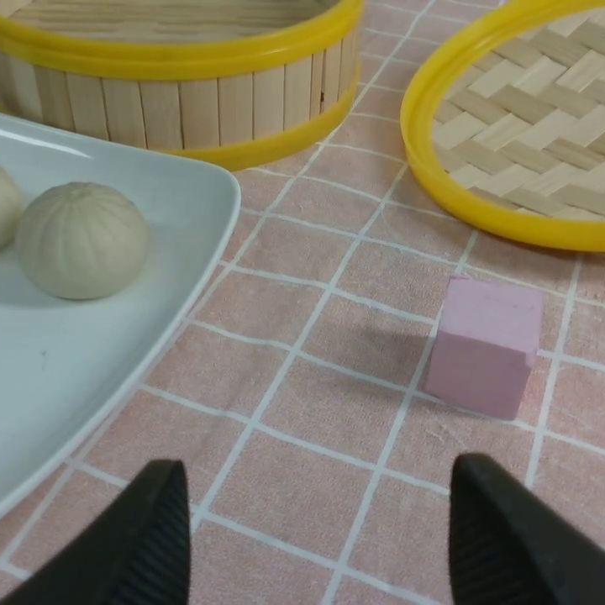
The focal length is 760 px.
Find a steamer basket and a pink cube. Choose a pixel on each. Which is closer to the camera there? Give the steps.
Steamer basket: at (213, 81), depth ≈ 37.0 cm
Pink cube: at (485, 349), depth ≈ 26.7 cm
Comparison: 26.7 < 37.0
Closer to the camera: pink cube
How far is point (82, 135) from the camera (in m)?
0.385
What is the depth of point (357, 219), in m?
0.374
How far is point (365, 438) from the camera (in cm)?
27.4
